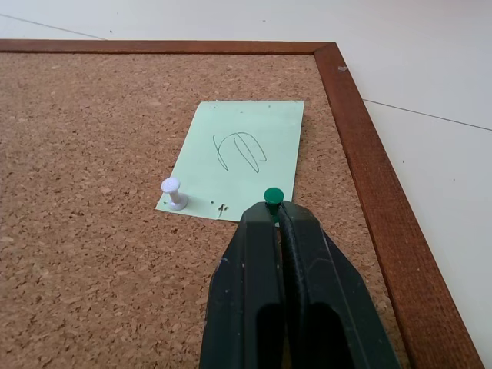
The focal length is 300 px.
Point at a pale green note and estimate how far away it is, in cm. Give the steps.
Position in the image: (240, 147)
Opposite edges: (180, 150), (295, 165)
Size in pixels = √((295 - 180)² + (165 - 150)²) = 116 px
Physical size ≈ 5.3 cm
Depth = focal length × physical size / size in pixels = 300 × 5.3 / 116 = 13.7 cm
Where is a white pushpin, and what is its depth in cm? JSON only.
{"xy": [170, 186], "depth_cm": 10.8}
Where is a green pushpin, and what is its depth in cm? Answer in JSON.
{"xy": [274, 195], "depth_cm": 10.2}
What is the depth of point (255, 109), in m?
0.160
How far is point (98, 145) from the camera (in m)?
0.141
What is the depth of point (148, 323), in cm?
8.7
